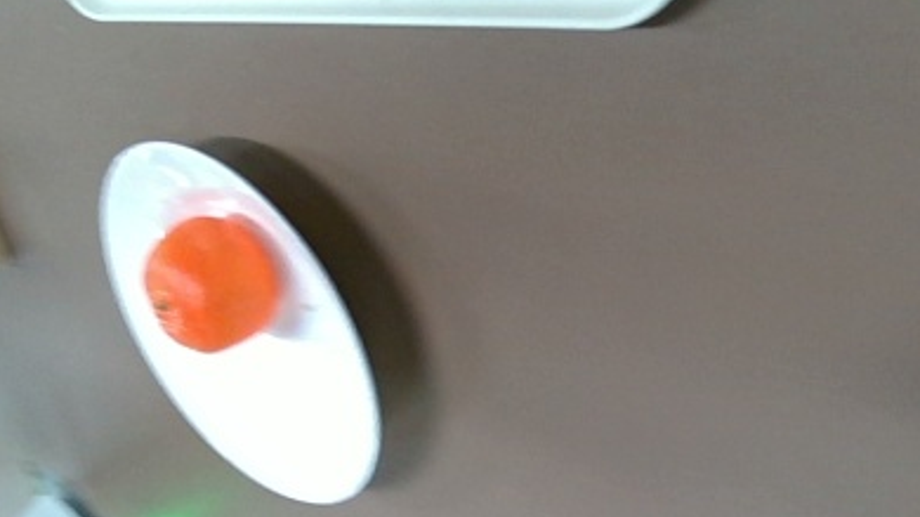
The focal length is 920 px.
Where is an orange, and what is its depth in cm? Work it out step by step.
Location: (215, 282)
Edges: (183, 217), (244, 340)
Size in the image = sqrt((244 - 183)^2 + (340 - 217)^2) = 137 px
Actual size: about 7.1 cm
Depth = focal length * actual size / size in the image = 920 * 7.1 / 137 = 47.7 cm
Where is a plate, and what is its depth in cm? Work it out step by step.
Location: (307, 426)
Edges: (130, 147), (349, 498)
Size in the image = sqrt((349 - 130)^2 + (498 - 147)^2) = 414 px
Actual size: about 22.2 cm
Depth = focal length * actual size / size in the image = 920 * 22.2 / 414 = 49.3 cm
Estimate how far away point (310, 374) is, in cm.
53.3
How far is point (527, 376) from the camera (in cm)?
42.4
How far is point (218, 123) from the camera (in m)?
0.482
